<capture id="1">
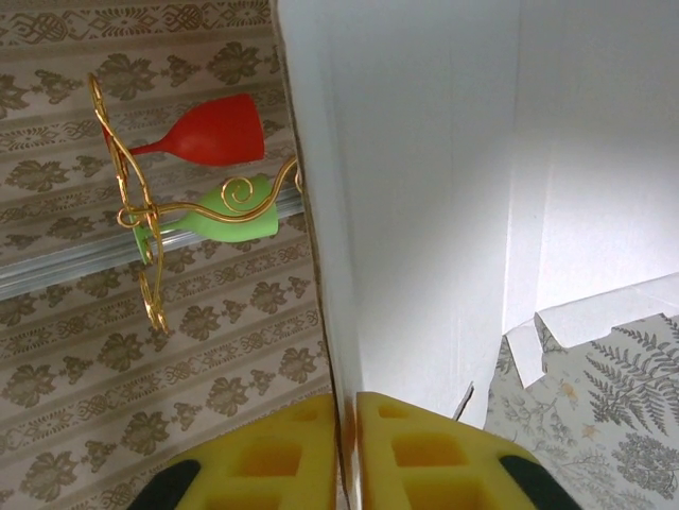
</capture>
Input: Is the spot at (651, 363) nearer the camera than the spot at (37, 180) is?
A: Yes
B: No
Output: A
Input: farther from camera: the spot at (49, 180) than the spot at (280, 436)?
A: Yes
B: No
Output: A
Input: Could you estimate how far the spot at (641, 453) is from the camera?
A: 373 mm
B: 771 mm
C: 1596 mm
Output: A
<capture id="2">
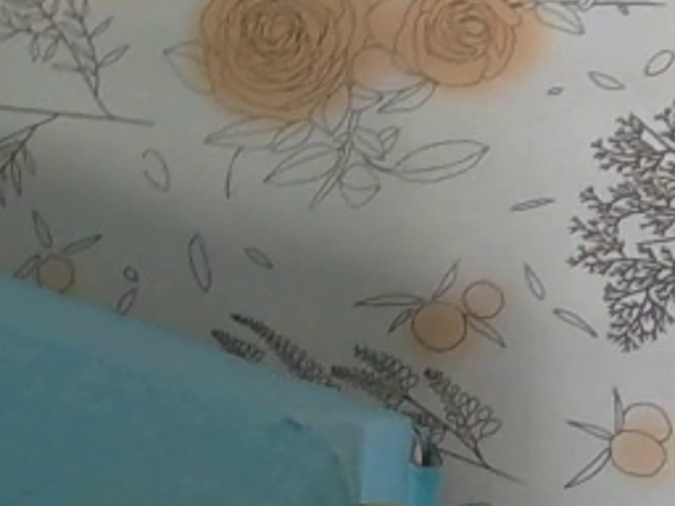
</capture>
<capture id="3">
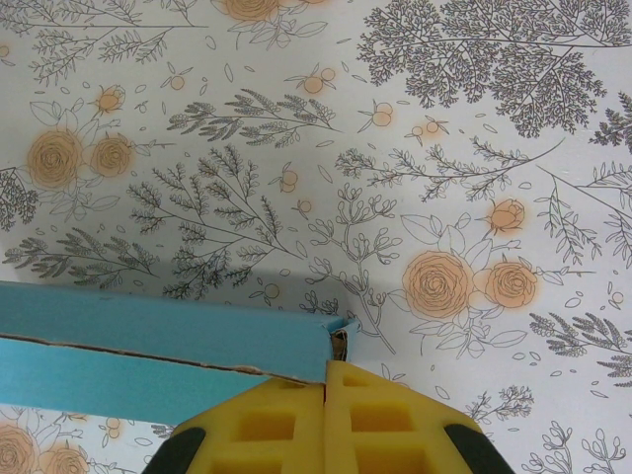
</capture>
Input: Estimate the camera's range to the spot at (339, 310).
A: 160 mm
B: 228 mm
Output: B
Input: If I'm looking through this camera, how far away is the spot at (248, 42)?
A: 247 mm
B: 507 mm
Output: A
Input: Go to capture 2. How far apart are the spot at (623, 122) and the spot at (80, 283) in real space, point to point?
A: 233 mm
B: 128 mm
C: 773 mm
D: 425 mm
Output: B
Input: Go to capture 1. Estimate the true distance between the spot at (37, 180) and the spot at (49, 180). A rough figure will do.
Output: 13 mm.
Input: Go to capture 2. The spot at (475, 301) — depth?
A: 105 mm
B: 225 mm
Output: B
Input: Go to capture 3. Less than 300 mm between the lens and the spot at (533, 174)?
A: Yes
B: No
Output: A
